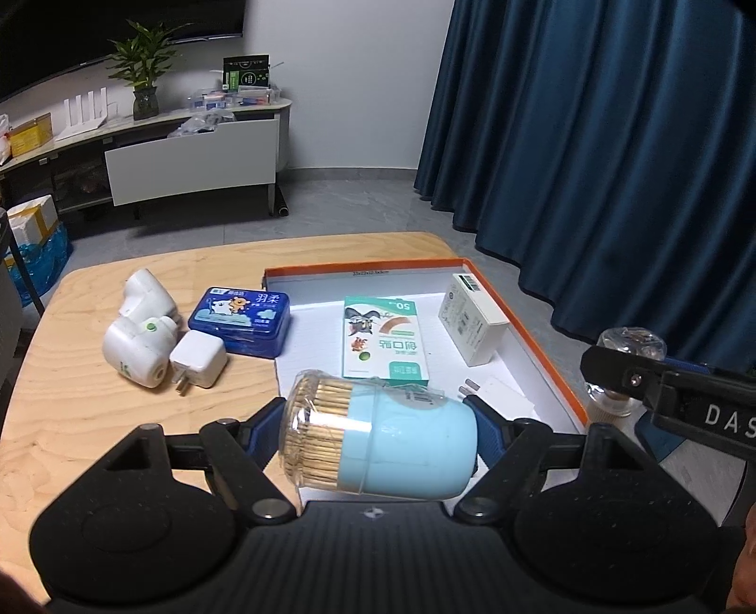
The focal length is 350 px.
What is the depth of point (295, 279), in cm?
34.2
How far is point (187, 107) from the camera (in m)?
1.05
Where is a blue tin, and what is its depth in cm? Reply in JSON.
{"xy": [239, 320], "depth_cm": 29.4}
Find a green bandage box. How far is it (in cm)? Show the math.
Location: (385, 337)
Endpoints: (343, 338), (422, 342)
Size in pixels = sqrt((422 - 343)^2 + (342 - 338)^2) = 79 px
Physical size: about 6.8 cm
Distance = focal length * physical size / size in pixels = 350 * 6.8 / 79 = 30.1 cm
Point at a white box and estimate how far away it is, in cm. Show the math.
Location: (473, 318)
Endpoints: (450, 280), (495, 354)
Size in pixels = sqrt((495 - 450)^2 + (354 - 280)^2) = 87 px
Physical size: about 8.5 cm
Distance = focal length * physical size / size in pixels = 350 * 8.5 / 87 = 34.2 cm
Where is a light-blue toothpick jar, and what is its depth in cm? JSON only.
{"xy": [378, 444], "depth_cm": 10.8}
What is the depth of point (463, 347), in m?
0.34
